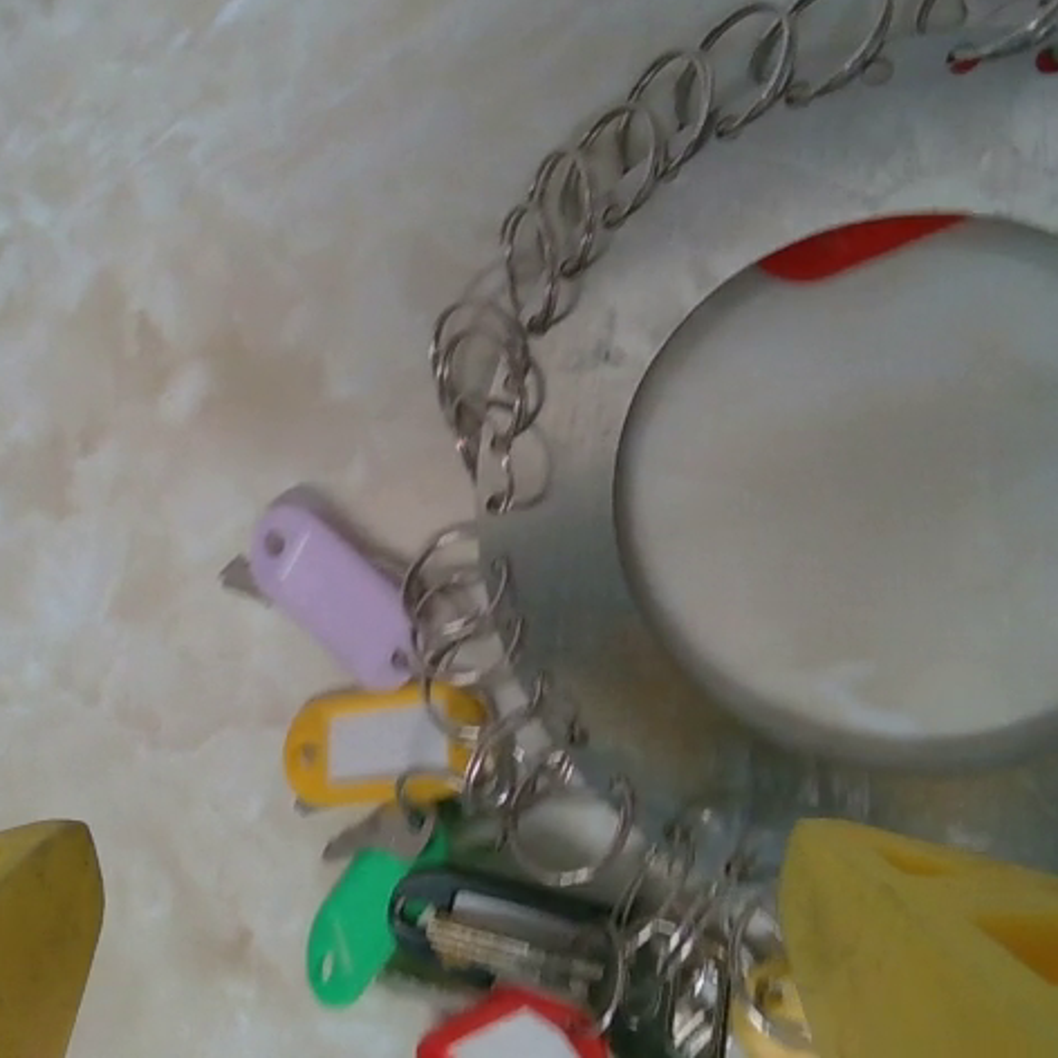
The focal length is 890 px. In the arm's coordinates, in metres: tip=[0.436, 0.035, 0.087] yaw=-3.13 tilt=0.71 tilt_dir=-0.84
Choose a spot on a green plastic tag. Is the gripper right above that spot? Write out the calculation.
Green plastic tag: pixel (357, 924)
Where the gripper would land: (642, 750)
Error right in the picture ≈ -0.057 m
Error up in the picture ≈ -0.037 m
Picture right, in the arm's axes = (cos(yaw), sin(yaw)) = (cos(-3.13), sin(-3.13)) = (-1.000, -0.012)
Picture up, in the arm's axes = (-sin(yaw), cos(yaw)) = (0.012, -1.000)
Move = error right * picture right + error up * picture up = -0.057 * (-1.000, -0.012) + (-0.037) * (0.012, -1.000) = (0.057, 0.038) m
Target = tip + move = (0.436, 0.035) + (0.057, 0.038) = (0.493, 0.073) m
Distance to move = sqrt(0.057^2 + 0.038^2) = 0.069 m
Lined up (within 0.02 m)? 0.069 >= 0.02, so no
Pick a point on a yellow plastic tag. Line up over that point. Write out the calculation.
Yellow plastic tag: pixel (379, 745)
Where the gripper would land: (642, 750)
Error right in the picture ≈ -0.055 m
Error up in the picture ≈ -0.002 m
Picture right, in the arm's axes = (cos(yaw), sin(yaw)) = (cos(-3.13), sin(-3.13)) = (-1.000, -0.012)
Picture up, in the arm's axes = (-sin(yaw), cos(yaw)) = (0.012, -1.000)
Move = error right * picture right + error up * picture up = -0.055 * (-1.000, -0.012) + (-0.002) * (0.012, -1.000) = (0.055, 0.003) m
Target = tip + move = (0.436, 0.035) + (0.055, 0.003) = (0.491, 0.038) m
Distance to move = sqrt(0.055^2 + 0.003^2) = 0.055 m
Already lined up (within 0.02 m)? 0.055 >= 0.02, so no
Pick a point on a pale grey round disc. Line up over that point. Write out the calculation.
Pale grey round disc: pixel (884, 476)
Where the gripper would land: (642, 750)
Error right in the picture ≈ 0.041 m
Error up in the picture ≈ 0.047 m
Picture right, in the arm's axes = (cos(yaw), sin(yaw)) = (cos(-3.13), sin(-3.13)) = (-1.000, -0.012)
Picture up, in the arm's axes = (-sin(yaw), cos(yaw)) = (0.012, -1.000)
Move = error right * picture right + error up * picture up = 0.041 * (-1.000, -0.012) + 0.047 * (0.012, -1.000) = (-0.040, -0.047) m
Target = tip + move = (0.436, 0.035) + (-0.040, -0.047) = (0.396, -0.012) m
Distance to move = sqrt((-0.040)^2 + (-0.047)^2) = 0.062 m
Already lined up (within 0.02 m)? 0.062 >= 0.02, so no
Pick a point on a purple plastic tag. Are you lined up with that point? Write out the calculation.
Purple plastic tag: pixel (341, 583)
Where the gripper would land: (642, 750)
Error right in the picture ≈ -0.064 m
Error up in the picture ≈ 0.031 m
Picture right, in the arm's axes = (cos(yaw), sin(yaw)) = (cos(-3.13), sin(-3.13)) = (-1.000, -0.012)
Picture up, in the arm's axes = (-sin(yaw), cos(yaw)) = (0.012, -1.000)
Move = error right * picture right + error up * picture up = -0.064 * (-1.000, -0.012) + 0.031 * (0.012, -1.000) = (0.064, -0.030) m
Target = tip + move = (0.436, 0.035) + (0.064, -0.030) = (0.500, 0.005) m
Distance to move = sqrt(0.064^2 + (-0.030)^2) = 0.071 m
Lined up (within 0.02 m)? 0.071 >= 0.02, so no
